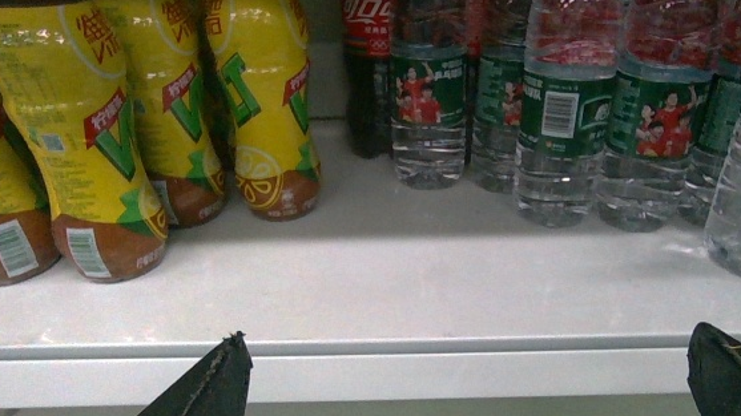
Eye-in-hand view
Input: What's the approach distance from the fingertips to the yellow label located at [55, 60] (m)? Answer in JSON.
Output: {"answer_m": 0.212}
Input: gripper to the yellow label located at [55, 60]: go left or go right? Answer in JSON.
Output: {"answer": "left"}
